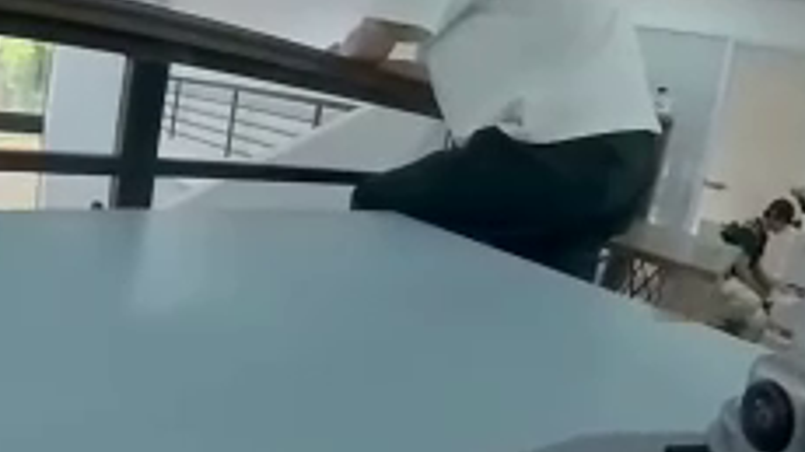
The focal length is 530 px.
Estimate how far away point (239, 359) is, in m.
0.361
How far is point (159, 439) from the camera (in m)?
0.257
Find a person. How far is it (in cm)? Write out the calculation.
Location: (495, 36)
Edges: (348, 36), (638, 47)
Span in pixels = sqrt((638 - 348)^2 + (47 - 36)^2) = 290 px
True span ≈ 56.9 cm
Distance from the camera = focal length * true span / span in pixels = 530 * 56.9 / 290 = 104.0 cm
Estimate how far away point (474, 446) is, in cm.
31.1
